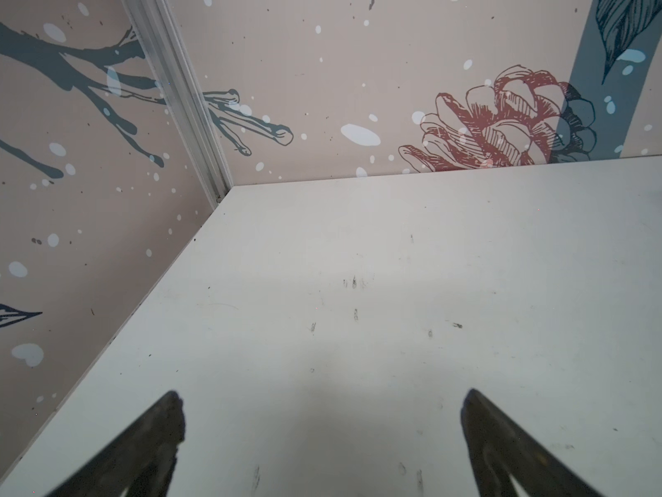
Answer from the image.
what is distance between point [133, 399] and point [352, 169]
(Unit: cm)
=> ~41.4 cm
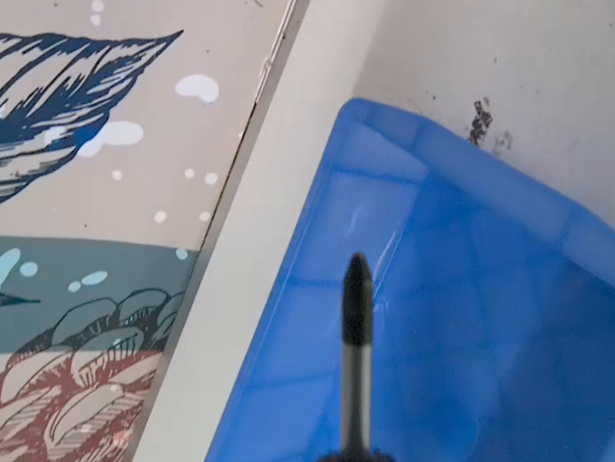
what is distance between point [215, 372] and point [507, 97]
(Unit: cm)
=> ~24.5 cm
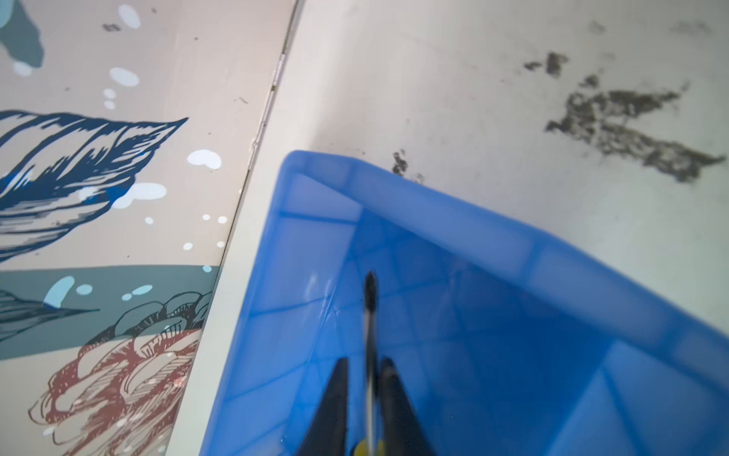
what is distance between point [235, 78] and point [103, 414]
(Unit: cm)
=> ~38.2 cm
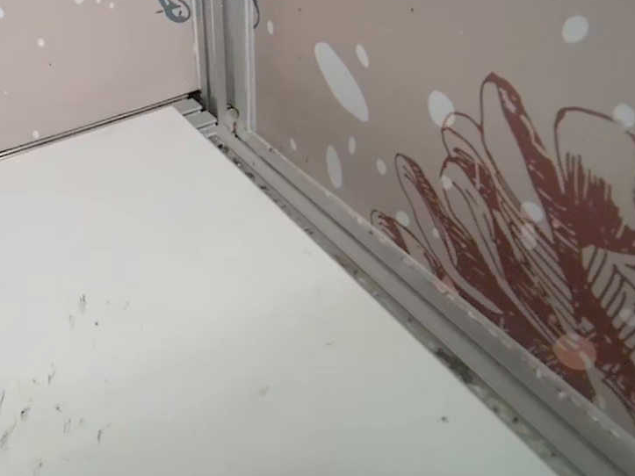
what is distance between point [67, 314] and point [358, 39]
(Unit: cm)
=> ~24.2 cm
